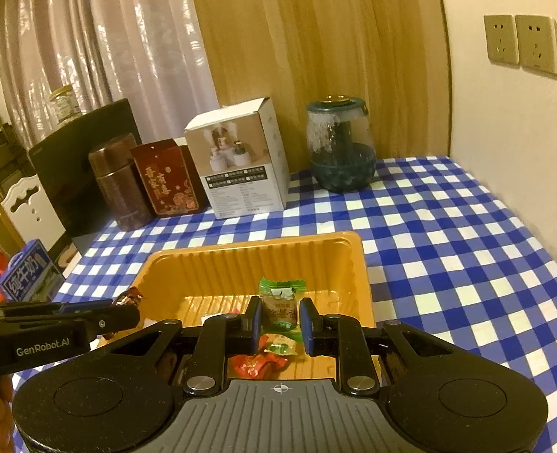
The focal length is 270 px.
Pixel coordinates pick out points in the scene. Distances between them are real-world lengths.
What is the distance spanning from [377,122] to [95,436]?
2.020 ft

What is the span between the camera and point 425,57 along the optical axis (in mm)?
433

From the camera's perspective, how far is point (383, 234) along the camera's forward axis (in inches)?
14.96

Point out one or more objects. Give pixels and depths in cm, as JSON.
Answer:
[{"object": "checkered desk", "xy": [445, 242], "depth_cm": 33.7}, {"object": "green candy packet", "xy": [281, 304], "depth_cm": 14.1}]

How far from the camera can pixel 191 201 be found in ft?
1.738

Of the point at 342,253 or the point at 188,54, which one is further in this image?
the point at 188,54

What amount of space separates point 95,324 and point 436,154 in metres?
0.692

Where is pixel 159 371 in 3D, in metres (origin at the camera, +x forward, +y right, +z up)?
(0.060, -0.032, -0.038)

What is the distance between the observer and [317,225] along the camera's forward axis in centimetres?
43.1

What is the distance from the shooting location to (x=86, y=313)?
0.443ft

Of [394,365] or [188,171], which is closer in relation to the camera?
[394,365]

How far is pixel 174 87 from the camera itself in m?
1.256

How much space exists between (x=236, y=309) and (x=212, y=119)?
29.7 cm

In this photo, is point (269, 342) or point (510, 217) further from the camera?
point (510, 217)

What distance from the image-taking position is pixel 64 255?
1.184 meters

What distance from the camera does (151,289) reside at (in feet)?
1.041

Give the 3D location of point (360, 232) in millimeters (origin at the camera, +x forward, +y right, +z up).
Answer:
(395, 123, -8)

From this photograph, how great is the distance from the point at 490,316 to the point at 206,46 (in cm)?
63.3
